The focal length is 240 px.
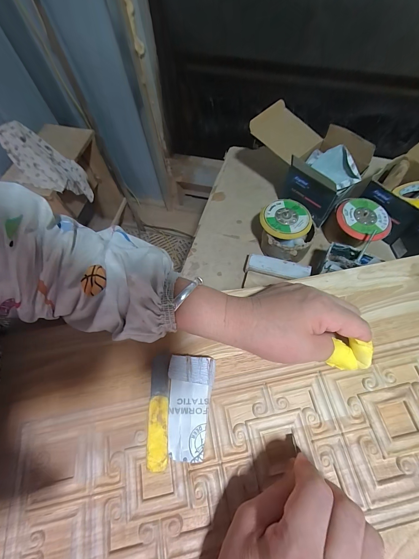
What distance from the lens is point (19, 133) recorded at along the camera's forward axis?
2.704ft

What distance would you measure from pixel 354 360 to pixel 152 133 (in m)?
1.302

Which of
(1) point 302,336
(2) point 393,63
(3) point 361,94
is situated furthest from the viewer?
(3) point 361,94

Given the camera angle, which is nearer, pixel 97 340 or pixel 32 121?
pixel 97 340

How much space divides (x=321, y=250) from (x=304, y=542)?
1.837 ft

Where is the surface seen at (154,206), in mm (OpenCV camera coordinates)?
(-358, -473, 1625)

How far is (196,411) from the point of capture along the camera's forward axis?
21.4 centimetres

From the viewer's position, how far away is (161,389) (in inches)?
9.26

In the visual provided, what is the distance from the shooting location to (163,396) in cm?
23.2

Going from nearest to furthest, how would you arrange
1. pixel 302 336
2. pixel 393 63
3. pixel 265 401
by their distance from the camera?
1. pixel 302 336
2. pixel 265 401
3. pixel 393 63

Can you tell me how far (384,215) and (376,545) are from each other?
56.8cm

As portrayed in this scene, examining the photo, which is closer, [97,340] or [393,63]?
[97,340]

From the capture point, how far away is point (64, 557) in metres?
0.184

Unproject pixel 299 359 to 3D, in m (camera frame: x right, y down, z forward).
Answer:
(0.078, 0.069, 0.195)

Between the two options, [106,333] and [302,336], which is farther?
[106,333]

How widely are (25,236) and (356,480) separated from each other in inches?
14.43

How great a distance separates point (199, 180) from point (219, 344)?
1322 mm

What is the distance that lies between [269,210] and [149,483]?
1.695 ft

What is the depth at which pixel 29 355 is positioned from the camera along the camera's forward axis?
0.261 meters

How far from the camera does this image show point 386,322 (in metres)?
0.254

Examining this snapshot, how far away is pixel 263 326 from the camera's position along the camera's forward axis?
0.198 metres

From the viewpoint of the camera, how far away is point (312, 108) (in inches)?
52.46

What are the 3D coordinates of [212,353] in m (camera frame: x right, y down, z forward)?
(0.004, 0.081, 0.250)
